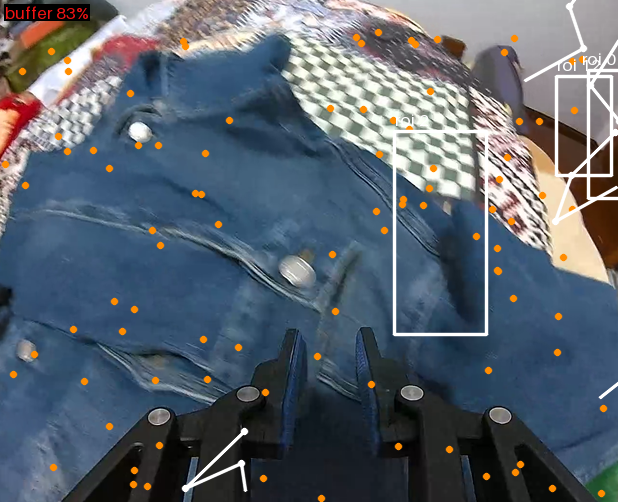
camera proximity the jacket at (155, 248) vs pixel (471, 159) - The jacket at (155, 248).
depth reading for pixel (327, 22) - 42 centimeters.
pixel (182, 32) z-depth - 40 centimeters.
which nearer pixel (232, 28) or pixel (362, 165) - Pixel (362, 165).
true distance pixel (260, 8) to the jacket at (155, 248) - 51 centimeters.
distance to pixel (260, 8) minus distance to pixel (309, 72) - 13 centimeters.
